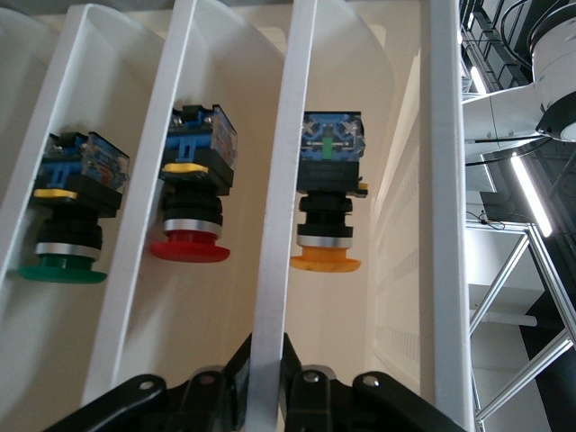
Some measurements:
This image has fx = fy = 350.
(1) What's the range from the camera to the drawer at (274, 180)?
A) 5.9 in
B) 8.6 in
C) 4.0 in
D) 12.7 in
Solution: A)
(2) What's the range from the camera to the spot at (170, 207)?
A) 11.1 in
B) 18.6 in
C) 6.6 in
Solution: C)
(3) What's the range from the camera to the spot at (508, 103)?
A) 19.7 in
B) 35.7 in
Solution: A)
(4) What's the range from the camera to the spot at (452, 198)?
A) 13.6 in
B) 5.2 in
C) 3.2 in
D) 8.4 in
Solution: B)
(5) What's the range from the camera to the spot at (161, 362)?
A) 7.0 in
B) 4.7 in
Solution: A)
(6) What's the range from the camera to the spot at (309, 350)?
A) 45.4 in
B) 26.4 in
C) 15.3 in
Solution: C)
